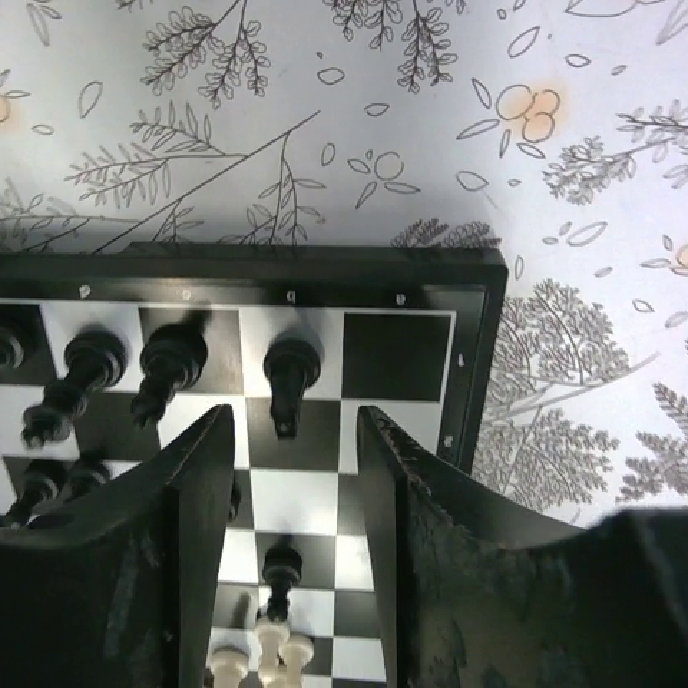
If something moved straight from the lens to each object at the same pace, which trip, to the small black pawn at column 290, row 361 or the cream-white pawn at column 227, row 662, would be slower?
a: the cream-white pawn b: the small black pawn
a
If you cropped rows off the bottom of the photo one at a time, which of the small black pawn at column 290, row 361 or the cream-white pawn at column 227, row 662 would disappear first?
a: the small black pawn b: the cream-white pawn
b
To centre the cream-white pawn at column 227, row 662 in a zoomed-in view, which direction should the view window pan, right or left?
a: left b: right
a
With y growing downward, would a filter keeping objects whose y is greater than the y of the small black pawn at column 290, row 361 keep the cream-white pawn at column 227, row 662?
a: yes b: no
a
